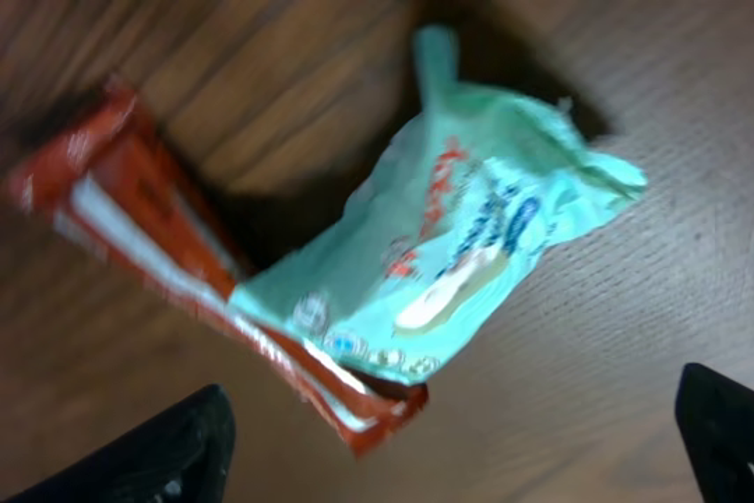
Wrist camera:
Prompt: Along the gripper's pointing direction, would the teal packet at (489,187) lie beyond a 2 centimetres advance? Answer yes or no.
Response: Yes

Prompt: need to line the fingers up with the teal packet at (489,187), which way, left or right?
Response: Right

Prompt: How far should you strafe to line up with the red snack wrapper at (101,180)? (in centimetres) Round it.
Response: Left: 11 centimetres

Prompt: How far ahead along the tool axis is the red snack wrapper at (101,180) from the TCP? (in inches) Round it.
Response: 3 inches

